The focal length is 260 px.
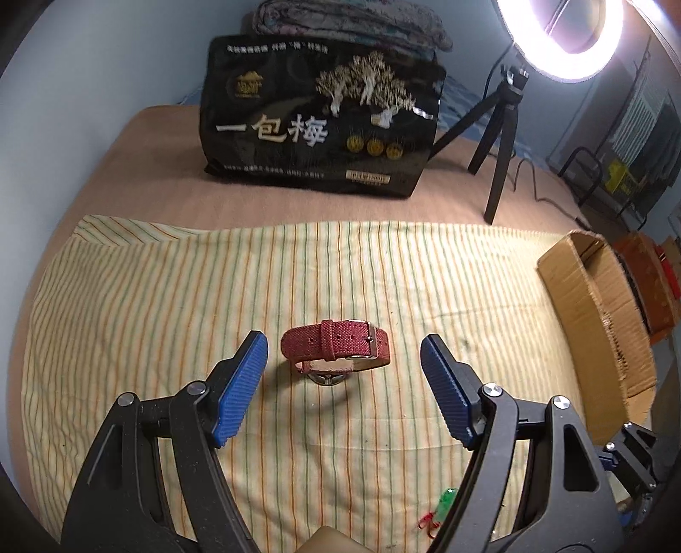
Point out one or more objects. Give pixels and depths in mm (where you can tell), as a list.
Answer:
- black snack bag [323, 123]: 226 mm
- box [596, 306]
- tripod [505, 143]: 242 mm
- red watch strap [336, 347]: 123 mm
- striped cloth [170, 298]: 164 mm

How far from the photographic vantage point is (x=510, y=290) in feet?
0.757

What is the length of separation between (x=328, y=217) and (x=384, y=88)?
14.1 centimetres

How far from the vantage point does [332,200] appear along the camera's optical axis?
0.259 metres

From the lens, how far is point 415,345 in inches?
7.24

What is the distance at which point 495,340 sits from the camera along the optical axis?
196 millimetres

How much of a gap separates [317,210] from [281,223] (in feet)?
0.128

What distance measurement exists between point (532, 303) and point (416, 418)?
0.607 feet

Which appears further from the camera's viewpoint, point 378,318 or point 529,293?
point 529,293

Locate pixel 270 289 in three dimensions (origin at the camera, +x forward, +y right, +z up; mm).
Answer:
(187, -52, -16)

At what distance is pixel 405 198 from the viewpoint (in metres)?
0.285

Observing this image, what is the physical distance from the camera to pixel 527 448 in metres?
0.141

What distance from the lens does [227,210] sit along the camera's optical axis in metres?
0.225

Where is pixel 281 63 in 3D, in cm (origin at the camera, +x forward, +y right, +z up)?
(18.3, -5.5, 18.9)

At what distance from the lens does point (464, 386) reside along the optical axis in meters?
0.073

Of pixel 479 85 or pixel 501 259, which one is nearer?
pixel 501 259

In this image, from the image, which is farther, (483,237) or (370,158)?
(483,237)

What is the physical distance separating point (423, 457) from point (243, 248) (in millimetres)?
207
